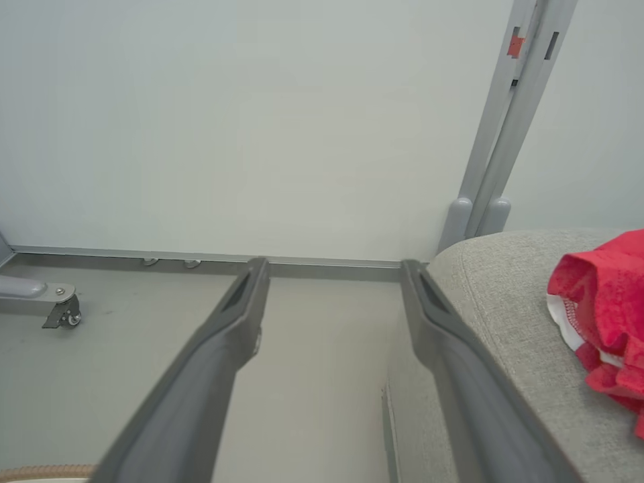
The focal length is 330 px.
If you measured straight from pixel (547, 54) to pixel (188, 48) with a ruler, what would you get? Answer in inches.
19.8 inches

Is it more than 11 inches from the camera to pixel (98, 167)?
yes

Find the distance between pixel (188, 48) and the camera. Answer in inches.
18.0 inches

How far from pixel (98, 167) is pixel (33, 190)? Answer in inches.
6.4 inches

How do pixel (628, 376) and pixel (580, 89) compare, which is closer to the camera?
pixel (628, 376)

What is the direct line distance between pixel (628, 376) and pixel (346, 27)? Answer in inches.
18.4 inches

